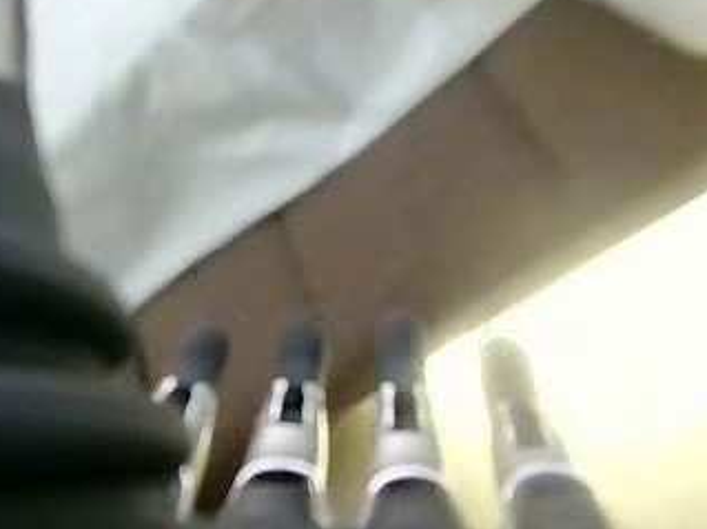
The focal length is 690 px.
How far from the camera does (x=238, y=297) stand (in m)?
0.566

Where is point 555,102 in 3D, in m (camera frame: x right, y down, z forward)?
(0.134, -0.110, 0.470)

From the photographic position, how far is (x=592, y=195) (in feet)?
1.492

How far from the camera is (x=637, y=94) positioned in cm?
44.5

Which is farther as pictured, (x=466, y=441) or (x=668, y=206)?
(x=466, y=441)

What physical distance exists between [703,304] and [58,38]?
0.550 metres

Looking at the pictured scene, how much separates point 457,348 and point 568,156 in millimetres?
159

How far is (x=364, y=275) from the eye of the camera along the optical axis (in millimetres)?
510

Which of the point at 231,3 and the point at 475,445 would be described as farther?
the point at 475,445

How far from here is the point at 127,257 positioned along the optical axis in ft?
2.007

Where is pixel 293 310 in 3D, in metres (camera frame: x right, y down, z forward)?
(-0.047, 0.035, 0.534)

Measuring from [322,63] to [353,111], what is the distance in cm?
4.4

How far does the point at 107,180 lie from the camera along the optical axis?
54.6 cm

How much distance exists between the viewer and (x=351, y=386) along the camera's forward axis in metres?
0.522

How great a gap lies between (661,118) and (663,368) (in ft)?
0.746

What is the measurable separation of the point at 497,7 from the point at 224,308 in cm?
31.0

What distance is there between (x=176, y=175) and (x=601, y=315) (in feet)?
1.187

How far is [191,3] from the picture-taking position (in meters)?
0.461

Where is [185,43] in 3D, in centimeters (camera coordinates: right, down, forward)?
(-11.7, -15.5, 47.3)

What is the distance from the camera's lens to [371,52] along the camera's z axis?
49.4 cm
